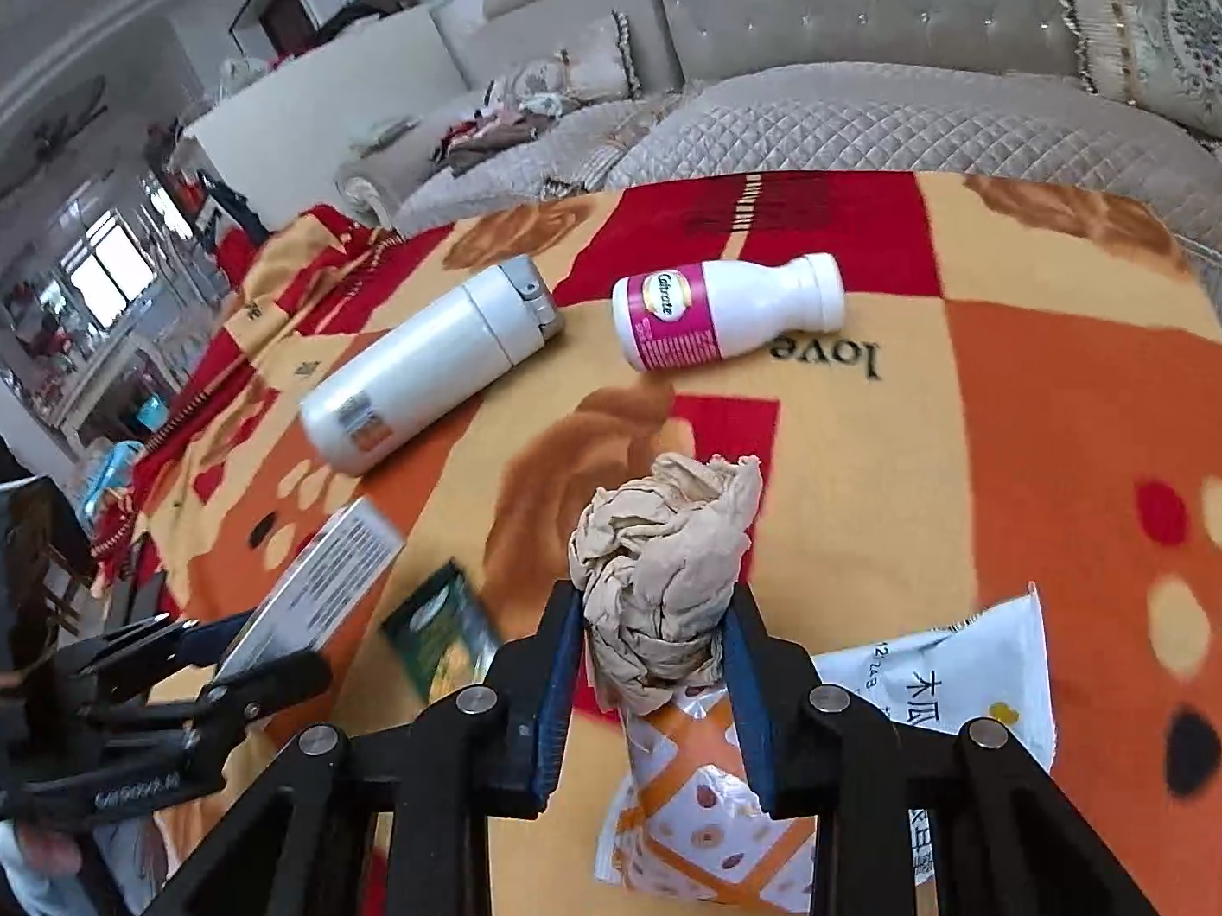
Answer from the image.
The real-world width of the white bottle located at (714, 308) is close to 0.045 metres.
